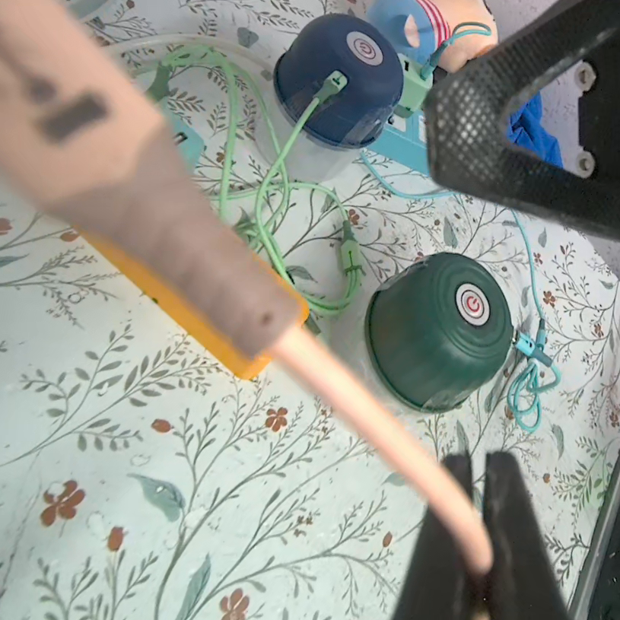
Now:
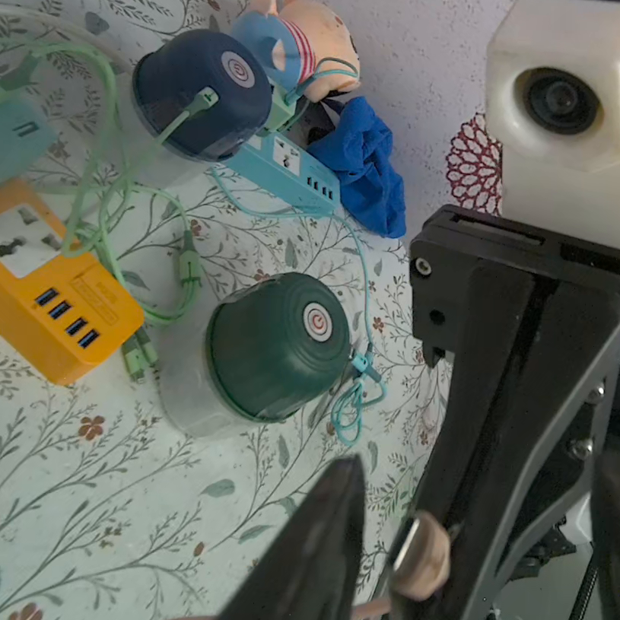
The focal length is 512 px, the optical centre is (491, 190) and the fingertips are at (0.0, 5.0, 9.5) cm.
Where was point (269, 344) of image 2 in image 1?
[424, 332]
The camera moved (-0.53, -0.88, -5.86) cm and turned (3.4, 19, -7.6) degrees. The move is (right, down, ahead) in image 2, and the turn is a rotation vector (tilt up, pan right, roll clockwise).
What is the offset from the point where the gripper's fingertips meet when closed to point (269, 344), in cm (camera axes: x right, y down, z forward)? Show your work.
Match in image 1: (424, 332)
Lens distortion: small
With the camera's turn undone = (424, 332) rotated by (-3.4, -19, 7.6) degrees = (209, 360)
Parallax in x = 209 − 269 = -60 px
Pixels from centre = 209 − 491 = -282 px
Depth = (focal length × move right − pixels from centre × move ahead) / parallax = (512 × (-0.53) − (-282) × (-5.86)) / (-60) = (-271.36 − 1652.52) / (-60) = -1923.88 / (-60) = 32.1 cm
Right of the camera ≈ -13.8 cm
Down from the camera ≈ 9.0 cm
From the fingertips = (right, down, depth) − fingertips = (-13.8, 9.0, 32.1) − (0.0, 5.0, 9.5) = (-13.8, 4.0, 22.6) cm
Would the fingertips close on that exact spot? no
